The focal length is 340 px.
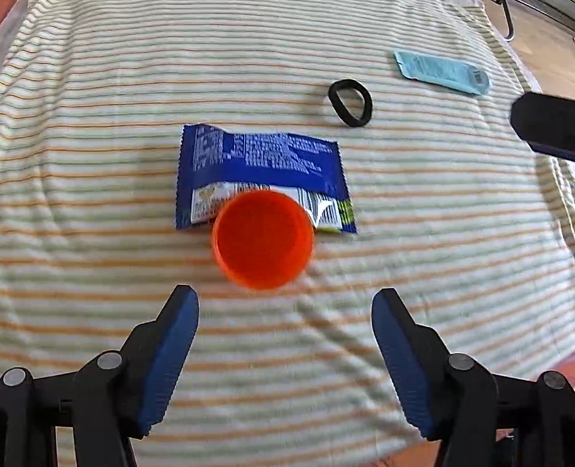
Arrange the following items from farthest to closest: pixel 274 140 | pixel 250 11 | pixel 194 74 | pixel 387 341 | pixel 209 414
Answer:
pixel 250 11
pixel 194 74
pixel 274 140
pixel 209 414
pixel 387 341

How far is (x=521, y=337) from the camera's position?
19.5 centimetres

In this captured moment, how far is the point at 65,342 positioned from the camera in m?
0.143

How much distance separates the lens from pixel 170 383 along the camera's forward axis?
3.32 inches

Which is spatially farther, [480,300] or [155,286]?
[480,300]

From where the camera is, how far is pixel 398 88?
0.822ft

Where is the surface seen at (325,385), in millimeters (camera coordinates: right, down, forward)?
(19, 78, 163)

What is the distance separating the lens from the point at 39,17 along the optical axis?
0.710ft

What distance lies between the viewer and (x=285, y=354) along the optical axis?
0.165 meters

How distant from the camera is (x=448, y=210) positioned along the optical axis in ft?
0.706

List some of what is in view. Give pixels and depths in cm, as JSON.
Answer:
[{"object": "wrapper", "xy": [261, 175], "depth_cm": 17.6}, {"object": "cap", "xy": [263, 240], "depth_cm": 15.6}]

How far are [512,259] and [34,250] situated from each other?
309 millimetres

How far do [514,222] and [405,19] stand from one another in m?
0.238

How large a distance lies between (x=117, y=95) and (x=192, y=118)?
0.193ft

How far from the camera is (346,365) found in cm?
16.9

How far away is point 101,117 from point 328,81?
0.537 ft

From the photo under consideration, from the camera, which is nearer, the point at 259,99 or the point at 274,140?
the point at 274,140

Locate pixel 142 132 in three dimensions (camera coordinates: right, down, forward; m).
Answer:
(-0.090, -0.061, 0.193)
